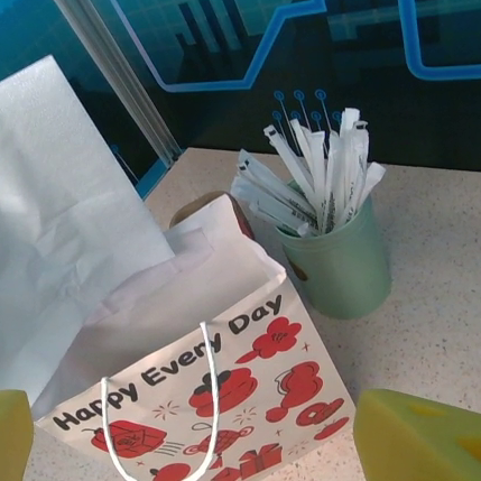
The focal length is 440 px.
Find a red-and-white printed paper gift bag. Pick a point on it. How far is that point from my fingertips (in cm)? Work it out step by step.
Where the fingertips would meet: at (192, 410), depth ≈ 9.3 cm
Red-and-white printed paper gift bag: at (285, 400), depth ≈ 38.3 cm
Forward = object depth − fingertip depth = 38.3 − 9.3 = 29.0 cm
Right of the fingertips ≈ 8.6 cm
Down from the fingertips ≈ 9.9 cm
Straight-line distance = √(forward² + right² + down²) = √(29.0² + 8.6² + 9.9²) = 31.8 cm
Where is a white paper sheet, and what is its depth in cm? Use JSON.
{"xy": [8, 214], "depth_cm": 24.1}
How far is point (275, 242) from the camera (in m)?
0.670
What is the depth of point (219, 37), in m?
0.677
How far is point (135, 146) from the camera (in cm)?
96.3
